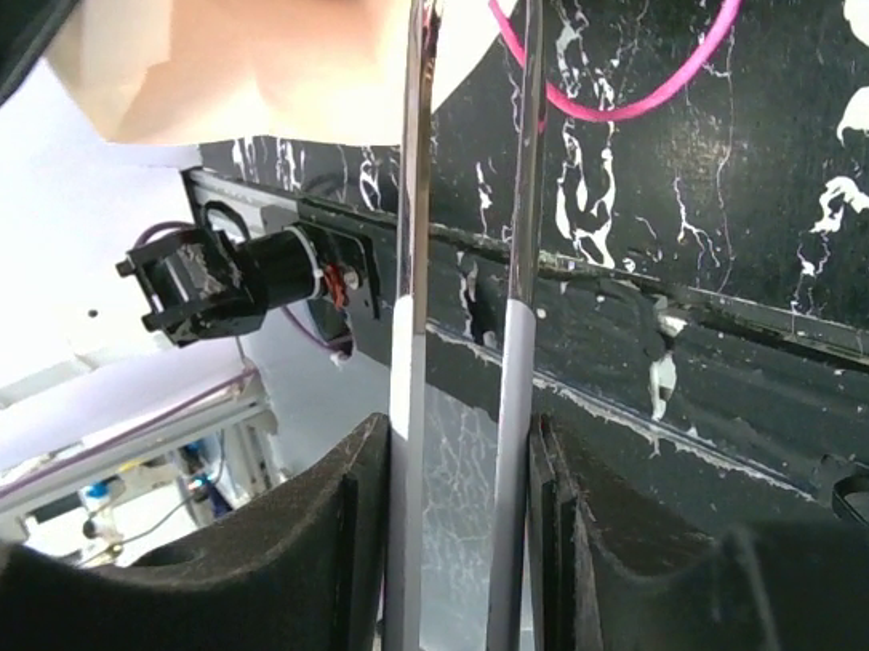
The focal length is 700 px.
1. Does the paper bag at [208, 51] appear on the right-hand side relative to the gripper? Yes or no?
No.
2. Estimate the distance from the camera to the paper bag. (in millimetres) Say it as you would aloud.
Two hundred fifty-nine millimetres.
